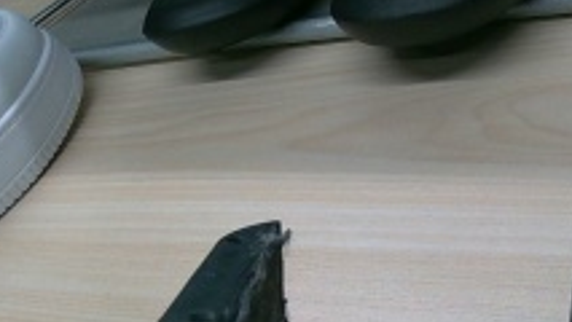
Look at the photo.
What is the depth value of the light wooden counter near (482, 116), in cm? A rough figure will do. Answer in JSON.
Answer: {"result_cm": 21}
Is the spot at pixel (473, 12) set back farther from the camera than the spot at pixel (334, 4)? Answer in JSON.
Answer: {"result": false}
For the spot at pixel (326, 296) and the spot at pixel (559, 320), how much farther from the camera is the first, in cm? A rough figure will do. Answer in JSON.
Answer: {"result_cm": 4}
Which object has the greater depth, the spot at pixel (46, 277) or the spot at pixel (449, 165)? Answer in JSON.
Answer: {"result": "spot at pixel (46, 277)"}
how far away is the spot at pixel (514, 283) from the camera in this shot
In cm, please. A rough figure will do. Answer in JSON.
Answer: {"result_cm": 15}
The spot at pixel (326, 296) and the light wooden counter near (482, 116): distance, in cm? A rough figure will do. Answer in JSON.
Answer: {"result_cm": 9}
